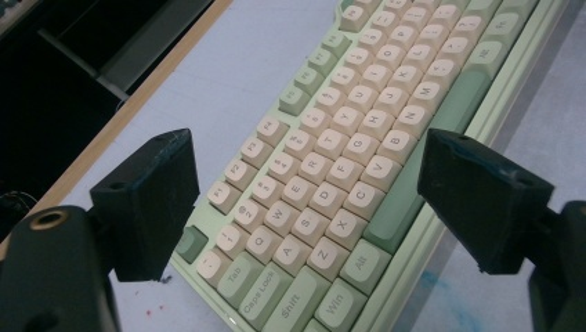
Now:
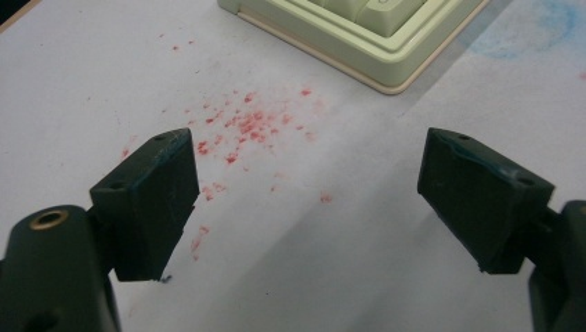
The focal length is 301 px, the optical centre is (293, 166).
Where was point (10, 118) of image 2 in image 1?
out of view
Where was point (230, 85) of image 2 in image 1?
out of view
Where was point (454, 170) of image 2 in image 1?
on the gripper
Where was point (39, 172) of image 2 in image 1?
out of view
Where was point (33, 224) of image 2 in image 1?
on the gripper
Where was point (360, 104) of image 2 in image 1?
out of view
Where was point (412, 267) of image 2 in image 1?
out of view
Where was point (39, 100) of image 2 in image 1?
out of view
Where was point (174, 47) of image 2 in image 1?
[148, 312]
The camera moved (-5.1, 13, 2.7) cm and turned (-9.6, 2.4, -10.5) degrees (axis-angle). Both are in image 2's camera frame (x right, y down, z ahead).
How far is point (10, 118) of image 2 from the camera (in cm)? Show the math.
Same point in image 1: out of view, so can't triangulate
Depth ≈ 23.0 cm
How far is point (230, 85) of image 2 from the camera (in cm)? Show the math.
Same point in image 1: out of view, so can't triangulate
Depth ≈ 17.1 cm
